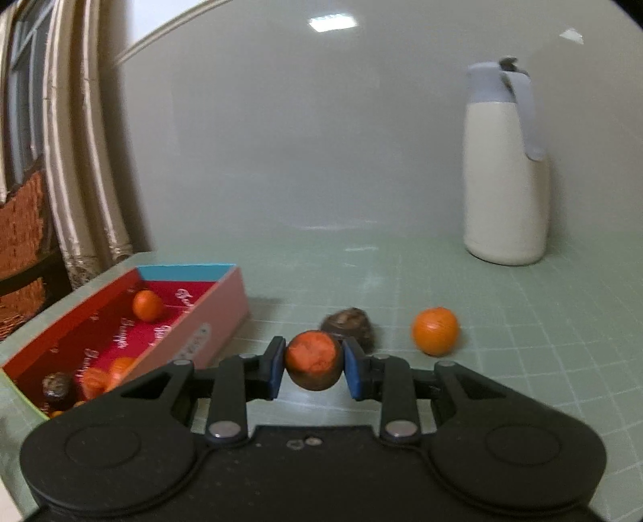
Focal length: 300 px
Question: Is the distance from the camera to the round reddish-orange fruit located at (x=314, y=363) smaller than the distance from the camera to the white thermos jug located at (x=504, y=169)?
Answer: yes

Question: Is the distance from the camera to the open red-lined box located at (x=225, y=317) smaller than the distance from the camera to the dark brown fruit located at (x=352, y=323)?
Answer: no

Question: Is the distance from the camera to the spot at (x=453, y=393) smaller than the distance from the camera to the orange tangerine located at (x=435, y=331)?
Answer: yes

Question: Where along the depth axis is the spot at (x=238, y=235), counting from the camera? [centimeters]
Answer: 59.8 cm

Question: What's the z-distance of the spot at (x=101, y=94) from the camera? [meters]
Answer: 0.550 m

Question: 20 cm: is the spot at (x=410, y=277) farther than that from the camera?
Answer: yes

